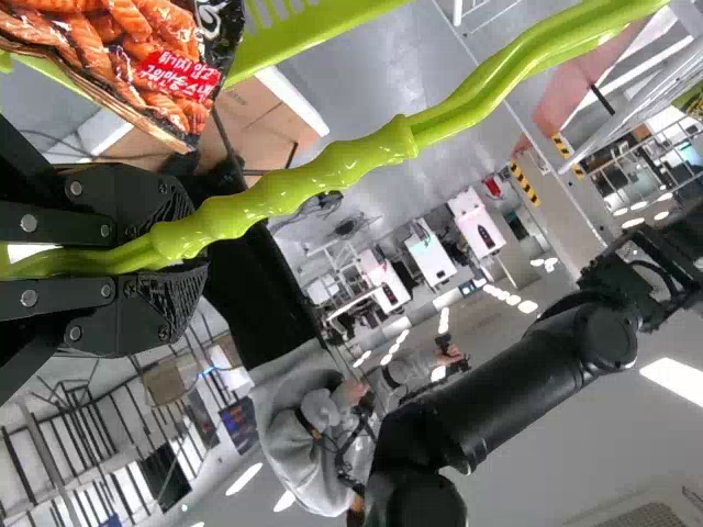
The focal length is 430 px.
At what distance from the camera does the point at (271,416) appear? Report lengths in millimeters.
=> 1466 millimeters
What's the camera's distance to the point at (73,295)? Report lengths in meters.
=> 0.144 meters
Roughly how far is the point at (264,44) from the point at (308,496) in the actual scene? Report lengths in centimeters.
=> 147.2 centimeters
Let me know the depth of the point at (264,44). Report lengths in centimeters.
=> 36.4 centimeters
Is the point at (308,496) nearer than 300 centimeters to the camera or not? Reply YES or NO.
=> YES
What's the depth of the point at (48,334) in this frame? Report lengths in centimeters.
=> 14.7 centimeters
